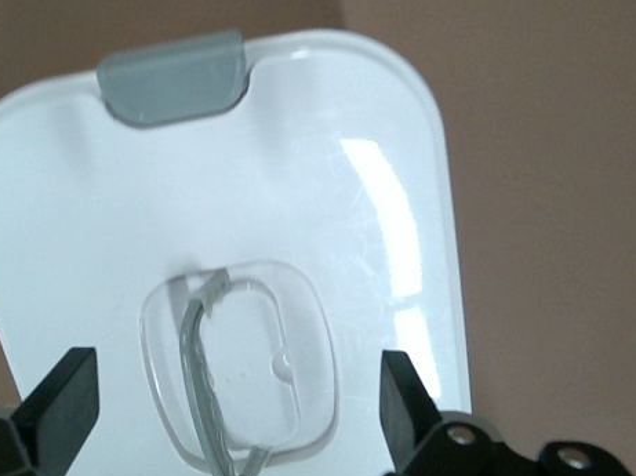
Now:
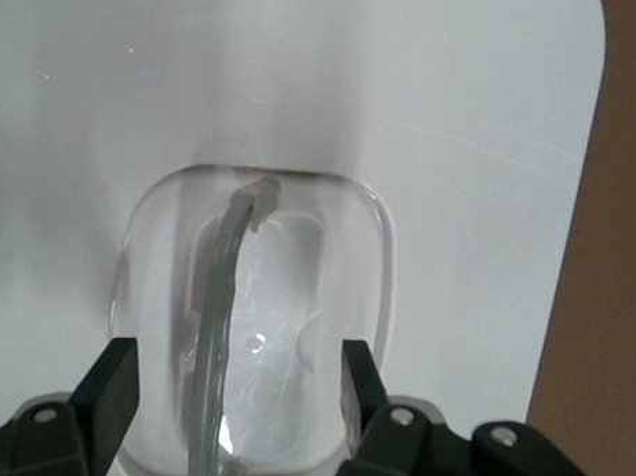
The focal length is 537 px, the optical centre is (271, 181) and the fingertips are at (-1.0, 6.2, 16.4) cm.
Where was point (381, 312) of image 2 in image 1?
[327, 336]
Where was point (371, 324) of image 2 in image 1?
[323, 345]
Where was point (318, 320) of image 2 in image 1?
[282, 351]
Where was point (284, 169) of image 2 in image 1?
[226, 266]
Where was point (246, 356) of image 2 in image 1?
[239, 383]
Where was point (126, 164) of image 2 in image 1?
[128, 288]
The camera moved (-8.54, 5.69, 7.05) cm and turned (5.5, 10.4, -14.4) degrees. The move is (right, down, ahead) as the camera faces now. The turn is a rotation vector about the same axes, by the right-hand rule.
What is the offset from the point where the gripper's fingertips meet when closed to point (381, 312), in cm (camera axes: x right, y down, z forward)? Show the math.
Same point in image 1: (327, 336)
Lens distortion: small
Without the rotation = (327, 336) rotated by (-5.5, -10.4, 14.4) degrees = (182, 391)
Parallax in x = 182 − 381 = -199 px
Pixels from centre = 182 − 271 = -89 px
Depth = (focal length × move right − pixels from centre × move ahead) / parallax = (537 × (-8.54) − (-89) × 7.05) / (-199) = (-4585.98 − (-627.45)) / (-199) = -3958.53 / (-199) = 19.9 cm
Right of the camera = (x − centre x) × depth / focal length = (381 − 271) × 19.9 / 537 = 4.1 cm
Down from the camera = (y − centre y) × depth / focal length = (312 − 181) × 19.9 / 537 = 4.9 cm
From the fingertips = (right, down, depth) − fingertips = (4.1, 4.9, 19.9) − (-1.0, 6.2, 16.4) = (5.1, -1.3, 3.5) cm
Between the fingers? no
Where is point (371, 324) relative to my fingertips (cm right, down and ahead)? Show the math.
Same point in image 1: (323, 345)
Lens distortion: small
Without the rotation = (323, 345) rotated by (-5.5, -10.4, 14.4) degrees = (175, 400)
Parallax in x = 175 − 371 = -196 px
Pixels from centre = 175 − 271 = -96 px
Depth = (focal length × move right − pixels from centre × move ahead) / parallax = (537 × (-8.54) − (-96) × 7.05) / (-196) = (-4585.98 − (-676.8)) / (-196) = -3909.18 / (-196) = 19.9 cm
Right of the camera = (x − centre x) × depth / focal length = (371 − 271) × 19.9 / 537 = 3.7 cm
Down from the camera = (y − centre y) × depth / focal length = (324 − 181) × 19.9 / 537 = 5.3 cm
From the fingertips = (right, down, depth) − fingertips = (3.7, 5.3, 19.9) − (-1.0, 6.2, 16.4) = (4.7, -0.9, 3.5) cm
Between the fingers? no
